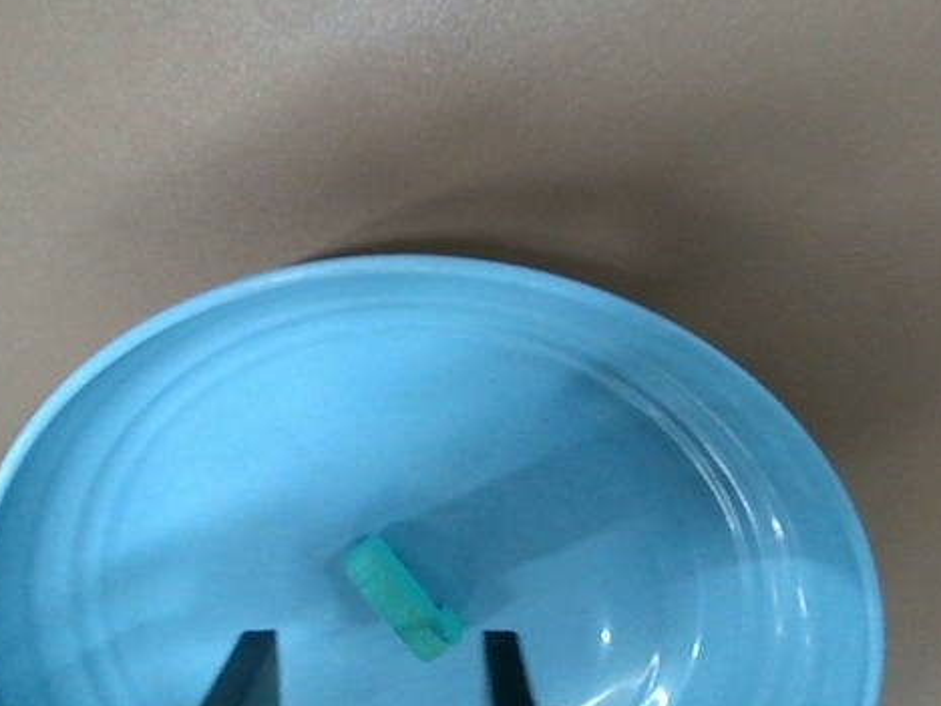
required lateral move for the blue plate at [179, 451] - left
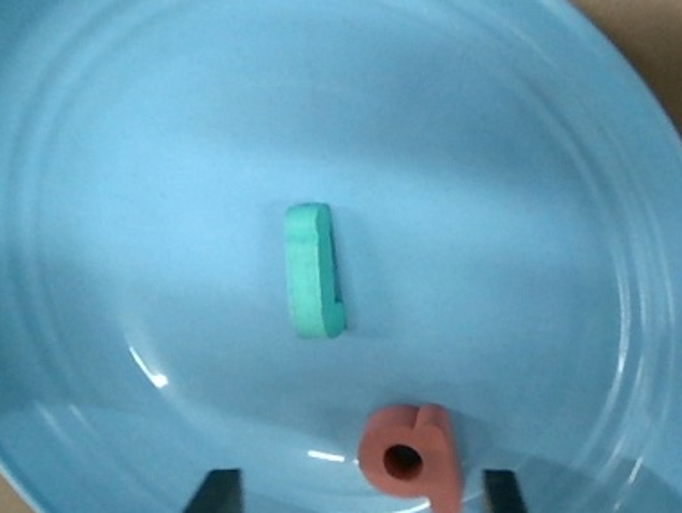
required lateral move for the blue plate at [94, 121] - left
